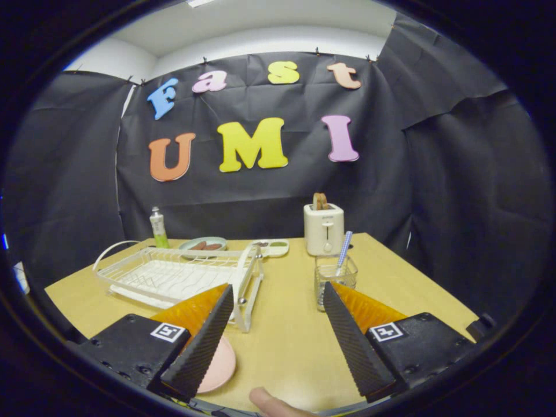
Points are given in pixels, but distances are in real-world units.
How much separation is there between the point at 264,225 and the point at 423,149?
0.966 meters

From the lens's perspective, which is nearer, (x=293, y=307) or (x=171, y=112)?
(x=293, y=307)

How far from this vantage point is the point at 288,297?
390 millimetres

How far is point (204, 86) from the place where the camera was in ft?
2.802

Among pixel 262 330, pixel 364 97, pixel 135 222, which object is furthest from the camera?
pixel 135 222

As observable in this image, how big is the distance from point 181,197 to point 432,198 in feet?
4.334

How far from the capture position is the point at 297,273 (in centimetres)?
52.5

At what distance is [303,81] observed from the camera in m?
0.850

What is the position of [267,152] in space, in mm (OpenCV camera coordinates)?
(-52, -332, 917)

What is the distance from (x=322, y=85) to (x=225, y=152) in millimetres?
739

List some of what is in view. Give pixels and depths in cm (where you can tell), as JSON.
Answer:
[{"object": "spoon", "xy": [343, 250]}, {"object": "toaster", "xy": [324, 229], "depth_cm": 57.9}, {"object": "clear basket", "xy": [325, 273]}, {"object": "rack", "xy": [176, 275], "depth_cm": 46.3}, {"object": "plate", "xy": [217, 365]}]

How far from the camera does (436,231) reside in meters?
0.635

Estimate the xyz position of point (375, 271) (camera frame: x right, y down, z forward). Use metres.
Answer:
(0.291, 0.214, 0.475)

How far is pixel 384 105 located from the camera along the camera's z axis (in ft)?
2.724

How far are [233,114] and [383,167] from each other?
89.0cm

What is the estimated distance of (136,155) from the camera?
910mm

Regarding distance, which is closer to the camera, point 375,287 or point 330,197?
point 375,287

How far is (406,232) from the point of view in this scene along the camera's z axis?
2.951 feet
